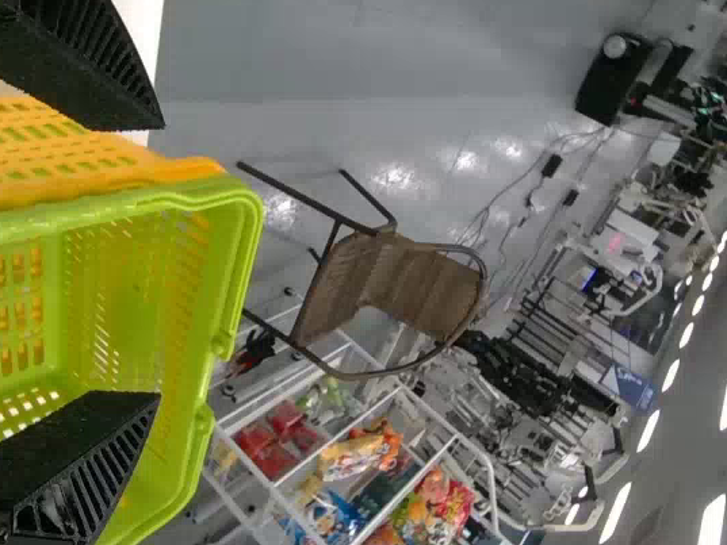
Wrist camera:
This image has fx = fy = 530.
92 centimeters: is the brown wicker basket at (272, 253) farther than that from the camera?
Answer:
The camera can't see the brown wicker basket from here.
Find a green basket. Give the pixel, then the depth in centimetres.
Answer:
(121, 307), 43 centimeters
